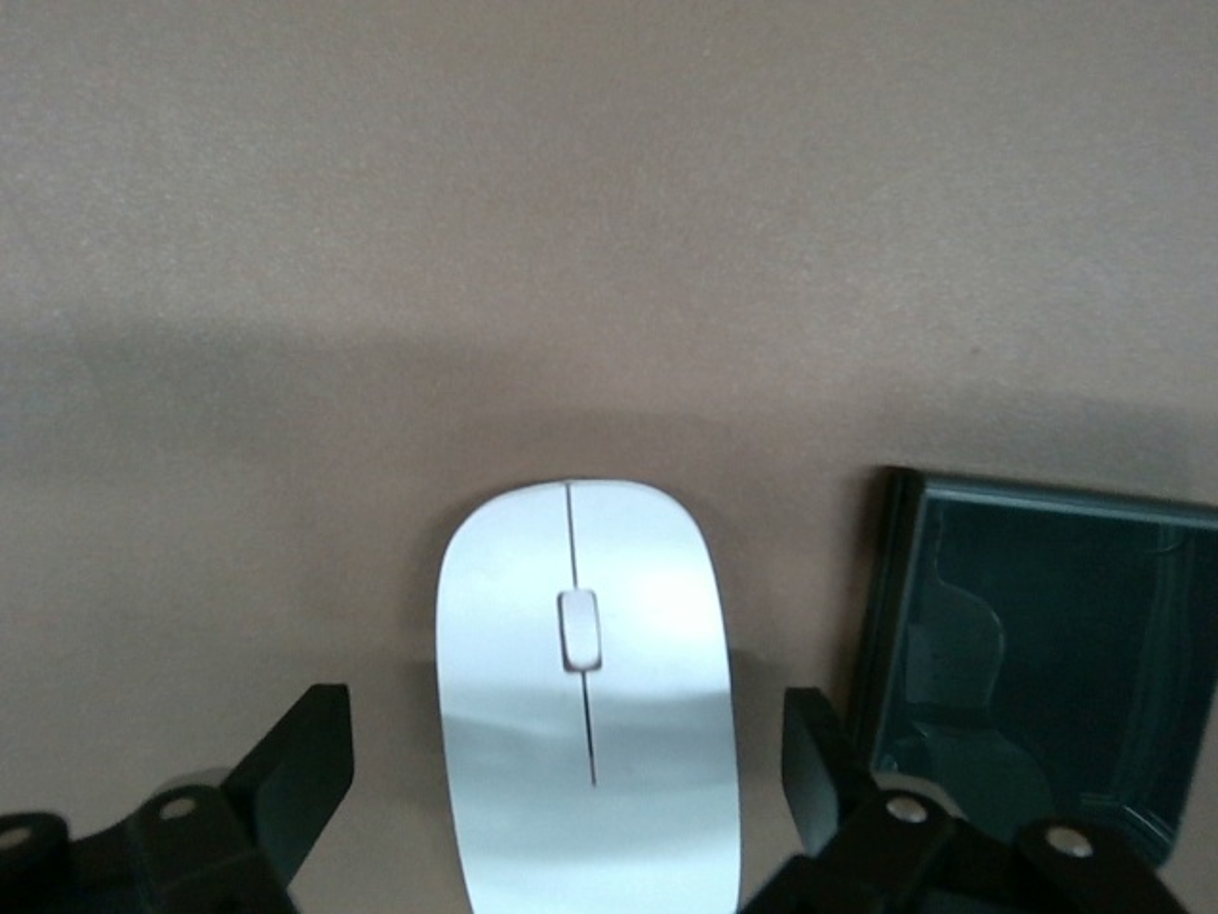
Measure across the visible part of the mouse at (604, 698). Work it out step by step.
True size ≈ 5.8 cm
Endpoints: (440, 711), (730, 689)
Apparent size = √((730 − 440)² + (711 − 689)²) = 291 px
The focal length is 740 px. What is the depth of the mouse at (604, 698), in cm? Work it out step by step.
Depth = focal length × true size / apparent size = 740 × 5.8 / 291 = 14.7 cm
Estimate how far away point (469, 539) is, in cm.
14.7
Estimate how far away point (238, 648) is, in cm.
15.7
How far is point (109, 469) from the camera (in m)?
0.150
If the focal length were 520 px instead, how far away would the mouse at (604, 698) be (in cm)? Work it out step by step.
Depth = focal length × true size / apparent size = 520 × 5.8 / 291 = 10.4 cm
